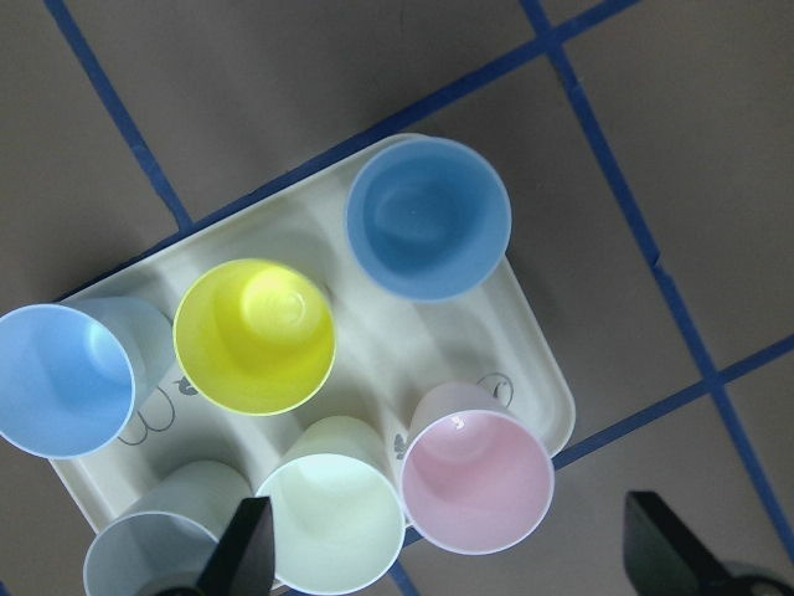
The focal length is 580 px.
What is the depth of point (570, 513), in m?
0.380
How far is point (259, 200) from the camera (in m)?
0.342
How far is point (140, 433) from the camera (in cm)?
36.1
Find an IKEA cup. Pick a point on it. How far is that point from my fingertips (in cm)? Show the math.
Where the fingertips would meet: at (445, 506), depth ≈ 16.0 cm
IKEA cup: at (81, 360), depth ≈ 33.9 cm
Forward = object depth − fingertip depth = 33.9 − 16.0 = 17.9 cm
Right of the fingertips ≈ -20.1 cm
Down from the fingertips ≈ -2.2 cm
Total distance = √(forward² + right² + down²) = √(17.9² + (-20.1)² + (-2.2)²) = 27.0 cm
